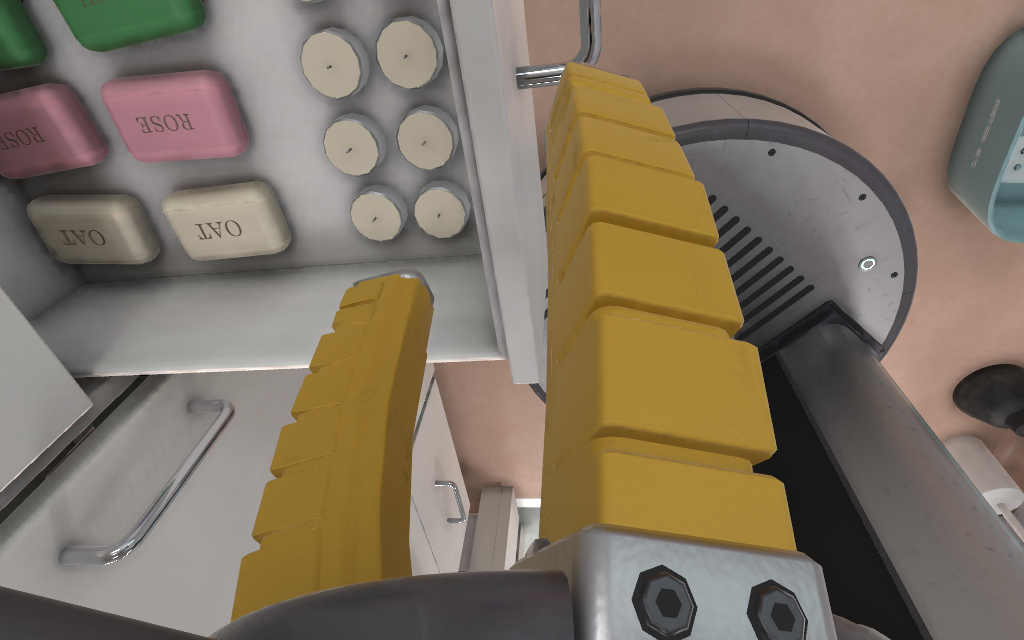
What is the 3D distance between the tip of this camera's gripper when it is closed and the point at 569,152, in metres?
0.062

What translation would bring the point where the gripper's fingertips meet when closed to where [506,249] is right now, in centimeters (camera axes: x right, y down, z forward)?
(-0.9, -1.9, 9.8)

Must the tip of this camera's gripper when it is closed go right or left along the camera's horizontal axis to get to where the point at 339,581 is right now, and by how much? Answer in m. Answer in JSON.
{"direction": "left", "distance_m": 0.033}

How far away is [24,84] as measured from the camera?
13.56 inches

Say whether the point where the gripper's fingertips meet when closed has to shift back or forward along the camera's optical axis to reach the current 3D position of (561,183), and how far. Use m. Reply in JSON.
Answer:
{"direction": "back", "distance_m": 0.059}

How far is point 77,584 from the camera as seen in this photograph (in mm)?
300

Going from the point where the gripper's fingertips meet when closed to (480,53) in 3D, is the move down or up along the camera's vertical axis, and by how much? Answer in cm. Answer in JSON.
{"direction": "up", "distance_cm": 8.6}

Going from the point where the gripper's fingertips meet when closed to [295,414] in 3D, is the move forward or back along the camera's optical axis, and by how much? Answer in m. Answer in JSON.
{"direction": "back", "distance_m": 0.028}

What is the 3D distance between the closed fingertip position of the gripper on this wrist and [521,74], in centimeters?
14.6

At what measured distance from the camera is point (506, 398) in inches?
47.68

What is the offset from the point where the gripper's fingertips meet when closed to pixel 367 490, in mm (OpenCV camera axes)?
(-32, 45, -47)

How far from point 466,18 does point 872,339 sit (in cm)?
77.1

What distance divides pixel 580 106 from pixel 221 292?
38.6 centimetres

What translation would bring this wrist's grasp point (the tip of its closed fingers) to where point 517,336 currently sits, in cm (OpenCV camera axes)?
(-0.3, 2.2, 12.6)

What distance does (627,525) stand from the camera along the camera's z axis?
3.9 cm

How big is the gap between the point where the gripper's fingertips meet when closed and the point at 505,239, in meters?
0.098

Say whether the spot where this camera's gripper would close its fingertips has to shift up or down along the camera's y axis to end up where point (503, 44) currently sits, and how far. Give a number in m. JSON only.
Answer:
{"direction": "up", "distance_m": 0.097}

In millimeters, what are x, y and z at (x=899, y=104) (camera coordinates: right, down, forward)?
(590, -328, 786)

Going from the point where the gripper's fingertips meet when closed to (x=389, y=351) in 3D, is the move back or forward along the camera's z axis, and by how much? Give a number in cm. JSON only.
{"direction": "back", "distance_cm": 1.9}

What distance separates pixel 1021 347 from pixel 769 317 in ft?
2.270
